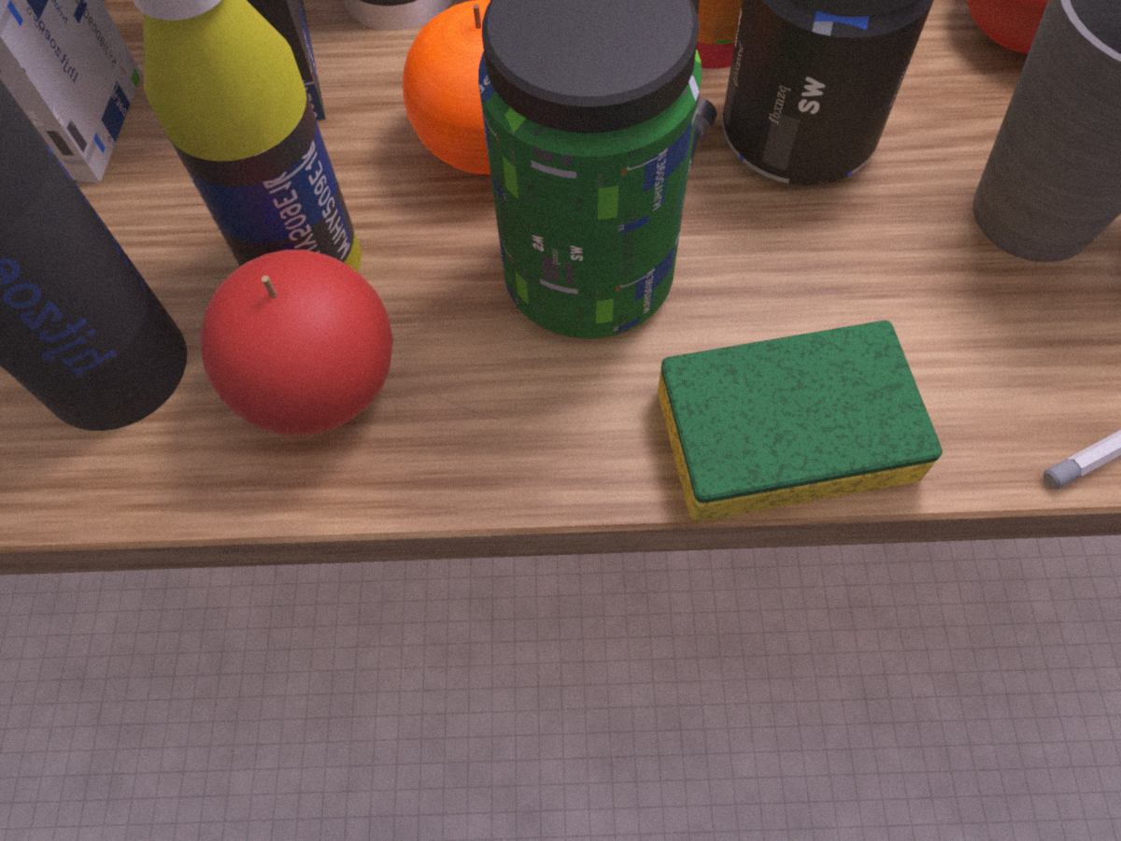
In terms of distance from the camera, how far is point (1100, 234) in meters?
0.41

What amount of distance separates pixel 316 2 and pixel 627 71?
0.912ft

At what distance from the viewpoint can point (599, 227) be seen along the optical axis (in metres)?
0.33

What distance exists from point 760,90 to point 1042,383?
0.539 ft

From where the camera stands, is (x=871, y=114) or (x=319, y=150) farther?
(x=871, y=114)

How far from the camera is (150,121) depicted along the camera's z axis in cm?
45.7

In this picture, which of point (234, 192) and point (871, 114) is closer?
point (234, 192)

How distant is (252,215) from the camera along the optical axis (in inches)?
13.80

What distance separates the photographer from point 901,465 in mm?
343

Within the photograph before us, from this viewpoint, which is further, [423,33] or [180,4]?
[423,33]

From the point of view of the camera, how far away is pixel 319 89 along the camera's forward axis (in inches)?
17.90

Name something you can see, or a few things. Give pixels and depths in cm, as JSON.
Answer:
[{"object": "sponge", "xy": [795, 420], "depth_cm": 35.0}]

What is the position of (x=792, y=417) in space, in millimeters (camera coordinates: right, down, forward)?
(85, -1, 350)

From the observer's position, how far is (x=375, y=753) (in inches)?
36.66

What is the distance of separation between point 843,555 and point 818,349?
0.70m

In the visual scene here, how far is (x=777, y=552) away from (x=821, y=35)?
73.1 cm

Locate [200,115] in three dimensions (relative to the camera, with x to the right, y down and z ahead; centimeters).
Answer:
(-11.6, -9.8, 30.8)

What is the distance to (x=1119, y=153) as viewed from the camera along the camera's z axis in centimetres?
34.0
